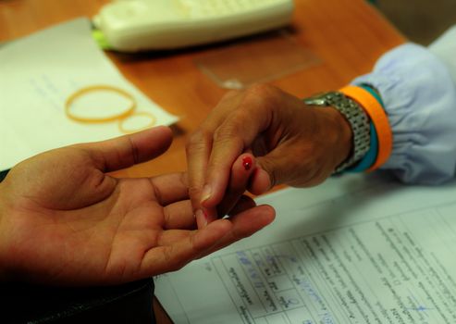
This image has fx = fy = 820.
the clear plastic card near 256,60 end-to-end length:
9.2cm.
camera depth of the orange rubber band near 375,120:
57.5cm.
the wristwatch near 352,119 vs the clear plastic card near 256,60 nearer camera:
The wristwatch.
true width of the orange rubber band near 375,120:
1.1cm.
